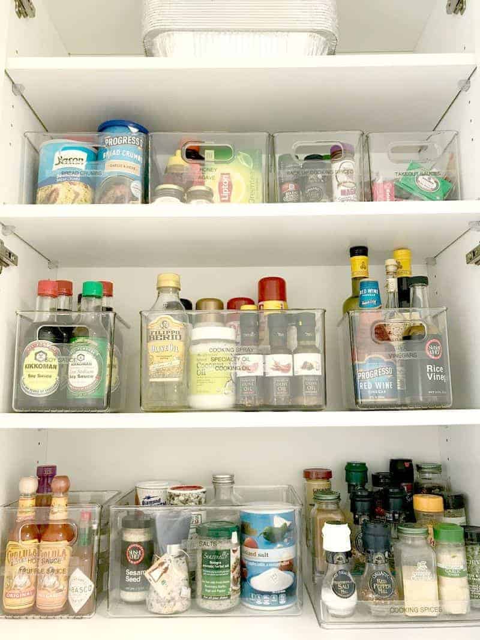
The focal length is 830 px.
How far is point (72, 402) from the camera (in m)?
1.05
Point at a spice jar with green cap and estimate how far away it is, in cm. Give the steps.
Pixel: (317, 524)
Endpoints: (314, 582), (328, 489)
Apparent size = √((328 - 314)² + (582 - 489)²) = 94 px
True size ≈ 12.3 cm
Distance from the camera = focal length × true size / apparent size = 830 × 12.3 / 94 = 108.6 cm
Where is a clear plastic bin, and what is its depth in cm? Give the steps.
Pixel: (181, 525)
Endpoints: (110, 558), (300, 550)
Apparent size = √((300 - 110)² + (558 - 550)²) = 190 px
True size ≈ 23.4 cm
Distance from the camera = focal length × true size / apparent size = 830 × 23.4 / 190 = 102.2 cm
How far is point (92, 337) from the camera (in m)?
1.06
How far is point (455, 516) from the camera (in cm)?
108.6
